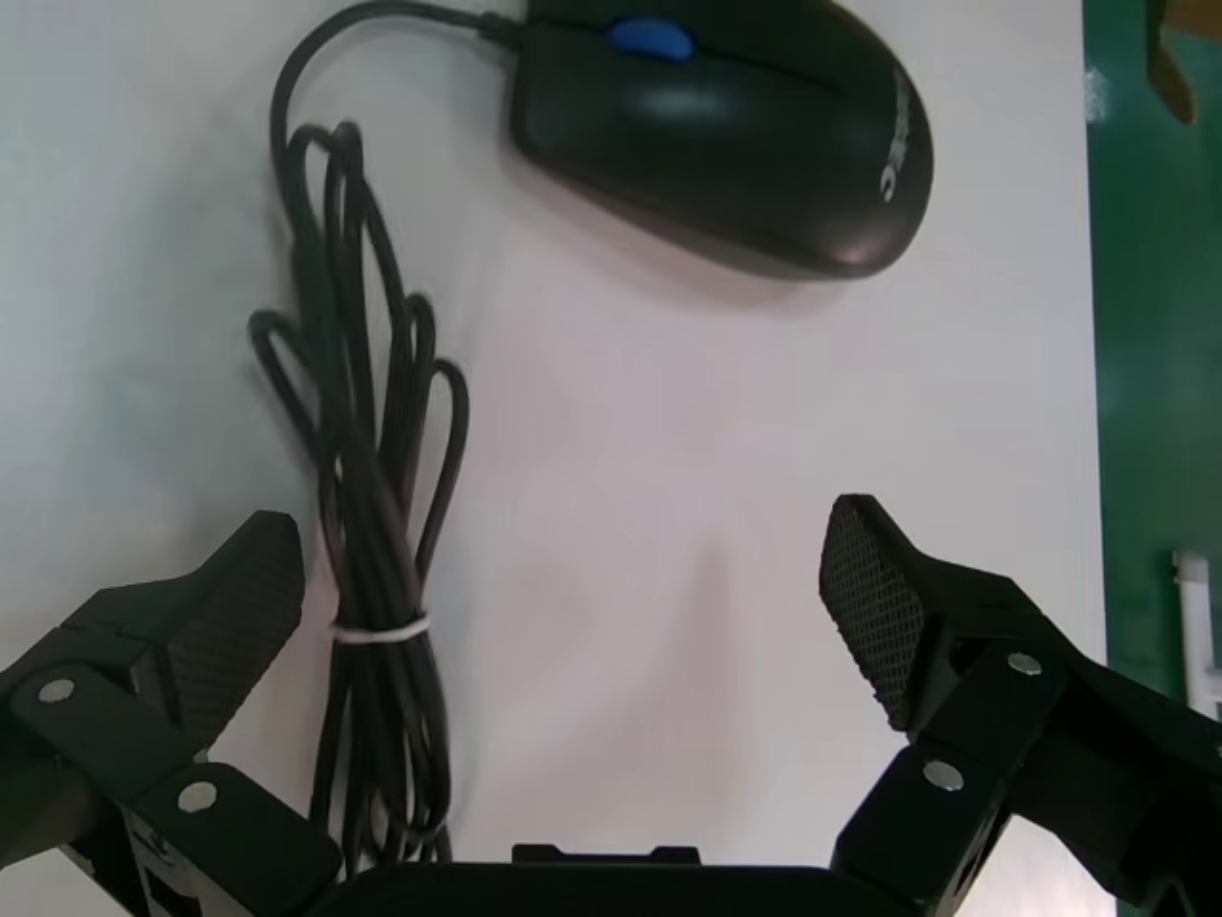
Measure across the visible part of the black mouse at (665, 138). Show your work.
Real span ≈ 10.2 cm
Edge pixels: (514, 138), (930, 138)
Span in the image = 930 − 514 = 416 px
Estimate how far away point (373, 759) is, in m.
0.165
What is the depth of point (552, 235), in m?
0.196
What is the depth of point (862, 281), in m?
0.231
